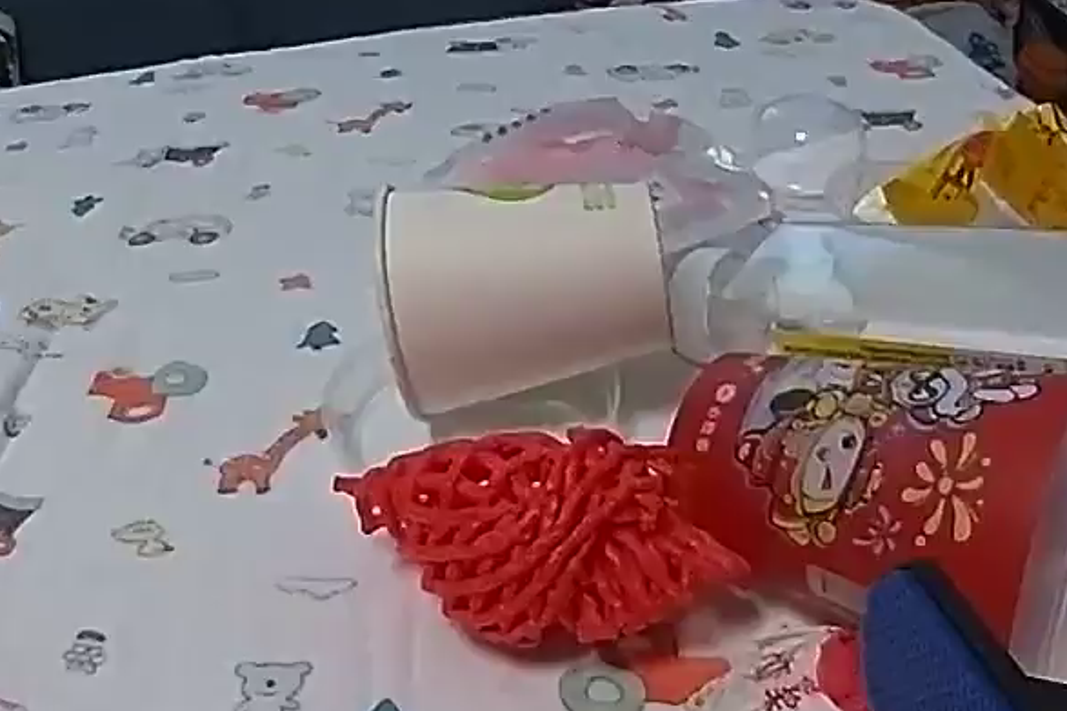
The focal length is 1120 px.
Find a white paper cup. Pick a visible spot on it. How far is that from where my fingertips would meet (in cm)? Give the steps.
Where the fingertips would meet: pixel (397, 548), depth ≈ 13.1 cm
White paper cup: pixel (528, 286), depth ≈ 32.3 cm
Ahead = object depth - fingertip depth = 32.3 - 13.1 = 19.2 cm
Right of the fingertips ≈ 3.7 cm
Down from the fingertips ≈ -2.6 cm
Straight-line distance = √(ahead² + right² + down²) = √(19.2² + 3.7² + (-2.6)²) = 19.7 cm
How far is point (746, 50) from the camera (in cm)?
65.4
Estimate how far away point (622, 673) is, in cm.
26.6
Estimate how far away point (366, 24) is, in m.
1.435
